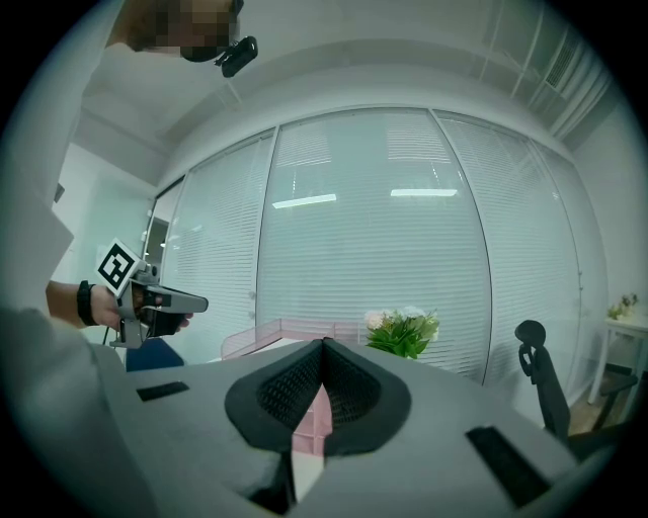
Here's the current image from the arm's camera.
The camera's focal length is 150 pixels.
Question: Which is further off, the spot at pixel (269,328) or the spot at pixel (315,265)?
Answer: The spot at pixel (315,265)

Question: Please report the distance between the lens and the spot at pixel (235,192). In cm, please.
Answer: Roughly 88.3 cm

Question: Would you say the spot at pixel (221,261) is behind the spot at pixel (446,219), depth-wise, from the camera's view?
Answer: Yes

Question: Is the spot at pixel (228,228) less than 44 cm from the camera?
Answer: No

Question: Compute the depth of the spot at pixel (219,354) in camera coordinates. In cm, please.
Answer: Roughly 69.5 cm

